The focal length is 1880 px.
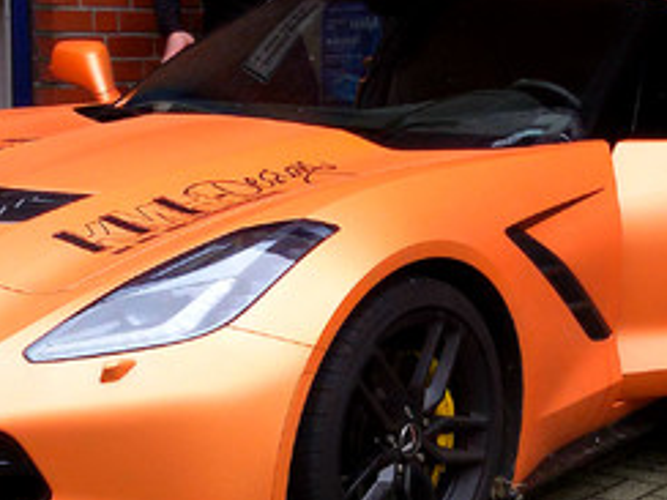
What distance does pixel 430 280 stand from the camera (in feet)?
13.9

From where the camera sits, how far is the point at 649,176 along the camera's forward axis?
4922 millimetres

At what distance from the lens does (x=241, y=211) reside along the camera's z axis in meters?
4.09

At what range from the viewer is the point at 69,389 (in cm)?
365

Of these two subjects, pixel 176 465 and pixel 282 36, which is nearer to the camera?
pixel 176 465

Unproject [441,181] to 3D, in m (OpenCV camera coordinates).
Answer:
(0.25, -0.16, 4.37)

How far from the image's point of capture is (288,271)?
3.89 metres

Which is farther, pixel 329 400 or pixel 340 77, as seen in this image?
pixel 340 77

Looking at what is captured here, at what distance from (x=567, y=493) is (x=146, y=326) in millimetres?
1801

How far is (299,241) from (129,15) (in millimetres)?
4541

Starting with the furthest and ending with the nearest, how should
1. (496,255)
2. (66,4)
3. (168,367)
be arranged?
(66,4) > (496,255) > (168,367)

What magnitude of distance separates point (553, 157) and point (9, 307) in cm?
157

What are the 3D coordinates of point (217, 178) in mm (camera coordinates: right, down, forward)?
(-266, -163, 4340)

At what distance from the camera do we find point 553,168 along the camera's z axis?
186 inches

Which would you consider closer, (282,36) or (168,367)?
(168,367)

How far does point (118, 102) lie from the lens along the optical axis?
5.47 m

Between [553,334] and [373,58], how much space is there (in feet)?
3.55

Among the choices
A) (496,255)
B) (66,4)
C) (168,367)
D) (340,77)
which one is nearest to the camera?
(168,367)

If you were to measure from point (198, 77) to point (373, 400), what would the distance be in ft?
5.41

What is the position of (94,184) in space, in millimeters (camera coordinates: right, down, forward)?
(-548, -150, 4349)

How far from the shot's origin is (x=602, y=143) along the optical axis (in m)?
4.92

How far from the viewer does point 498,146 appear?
4.77 metres

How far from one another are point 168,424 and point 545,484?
1765mm
